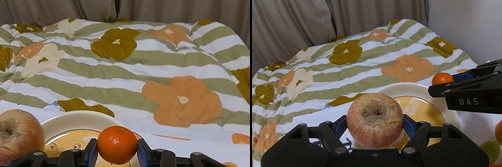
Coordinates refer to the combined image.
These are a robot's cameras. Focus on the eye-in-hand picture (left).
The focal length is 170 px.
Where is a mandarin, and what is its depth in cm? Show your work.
Pixel: (117, 145)
Edges: (115, 164), (118, 125)
Size in pixels = sqrt((118 - 115)^2 + (164 - 125)^2) = 39 px
Physical size ≈ 3.2 cm
Depth = focal length * physical size / size in pixels = 170 * 3.2 / 39 = 13.9 cm
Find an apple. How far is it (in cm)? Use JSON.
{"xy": [16, 136], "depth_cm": 14.5}
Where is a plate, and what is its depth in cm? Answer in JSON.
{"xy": [76, 121], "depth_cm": 27.0}
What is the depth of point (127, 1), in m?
0.968
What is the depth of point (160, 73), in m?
0.633
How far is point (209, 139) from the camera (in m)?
0.250
